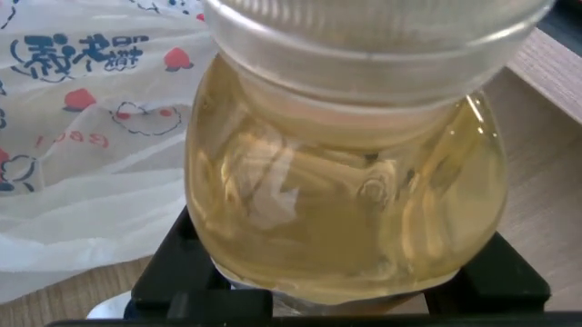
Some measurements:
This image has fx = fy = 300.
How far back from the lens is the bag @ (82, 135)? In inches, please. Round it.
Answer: 10 in.
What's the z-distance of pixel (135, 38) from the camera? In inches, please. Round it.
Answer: 11 in.
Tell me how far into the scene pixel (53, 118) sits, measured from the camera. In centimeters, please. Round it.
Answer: 26 cm.
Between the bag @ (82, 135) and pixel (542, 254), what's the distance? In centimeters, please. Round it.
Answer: 49 cm.
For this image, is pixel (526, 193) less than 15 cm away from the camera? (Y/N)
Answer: N.
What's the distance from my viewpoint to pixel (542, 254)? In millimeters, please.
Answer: 336 mm.
